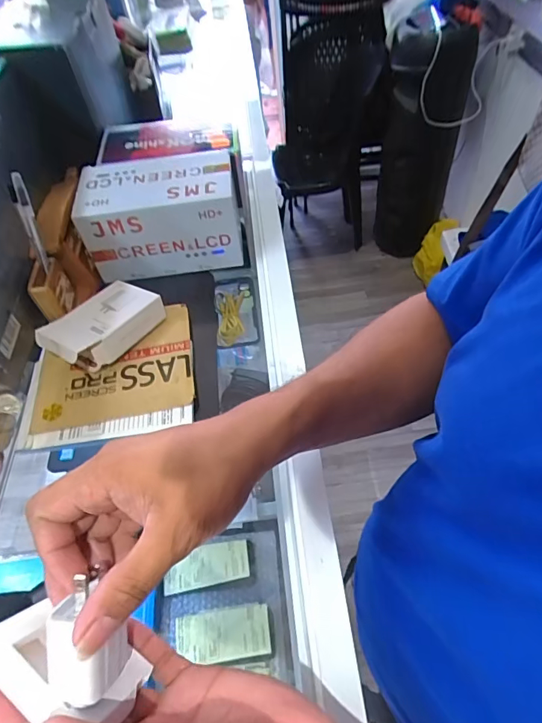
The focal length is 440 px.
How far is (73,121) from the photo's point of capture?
0.532m

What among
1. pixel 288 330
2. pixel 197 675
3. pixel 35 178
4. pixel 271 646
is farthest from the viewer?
pixel 271 646

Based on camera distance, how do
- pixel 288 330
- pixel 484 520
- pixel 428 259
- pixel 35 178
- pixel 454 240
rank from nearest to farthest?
pixel 484 520 → pixel 288 330 → pixel 35 178 → pixel 454 240 → pixel 428 259

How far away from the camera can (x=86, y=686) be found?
0.731 ft

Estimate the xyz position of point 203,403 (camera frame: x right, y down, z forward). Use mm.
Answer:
(-100, 62, 655)

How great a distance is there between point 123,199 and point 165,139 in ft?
0.397

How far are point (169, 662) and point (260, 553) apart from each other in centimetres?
56.0

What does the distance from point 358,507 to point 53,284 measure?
118.8 cm

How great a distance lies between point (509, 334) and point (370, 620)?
0.251m

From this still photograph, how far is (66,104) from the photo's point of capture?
1.692 feet

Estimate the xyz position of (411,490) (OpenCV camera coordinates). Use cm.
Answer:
(9.8, 9.0, 30.9)

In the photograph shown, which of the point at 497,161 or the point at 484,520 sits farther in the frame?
the point at 497,161

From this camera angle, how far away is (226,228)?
49.9 centimetres

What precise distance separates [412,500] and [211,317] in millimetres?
388

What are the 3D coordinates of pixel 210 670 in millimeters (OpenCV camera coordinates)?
(-34, 174, 251)

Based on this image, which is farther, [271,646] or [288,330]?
[271,646]

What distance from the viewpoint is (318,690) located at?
29.0 centimetres

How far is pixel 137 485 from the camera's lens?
0.761 feet

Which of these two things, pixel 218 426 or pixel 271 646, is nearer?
pixel 218 426

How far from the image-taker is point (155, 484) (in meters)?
0.232

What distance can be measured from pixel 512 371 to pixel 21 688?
289 millimetres

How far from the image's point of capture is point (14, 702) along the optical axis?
21.7cm

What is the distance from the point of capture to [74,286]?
20.24 inches
